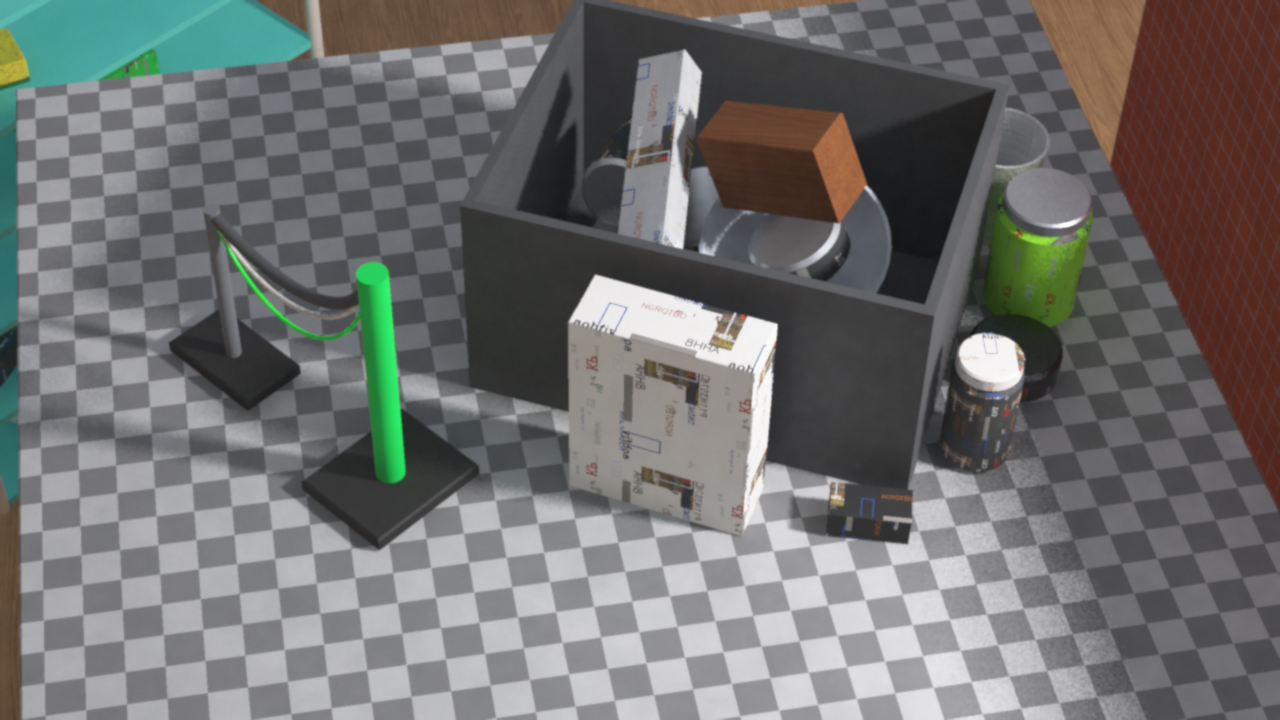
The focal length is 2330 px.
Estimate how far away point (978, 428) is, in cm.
197.8
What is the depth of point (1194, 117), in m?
2.473
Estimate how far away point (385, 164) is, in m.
2.287
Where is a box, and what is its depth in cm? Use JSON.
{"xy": [660, 149], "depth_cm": 198.8}
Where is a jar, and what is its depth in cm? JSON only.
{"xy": [982, 402], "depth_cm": 195.4}
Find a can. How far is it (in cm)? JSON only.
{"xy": [800, 246], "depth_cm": 199.6}
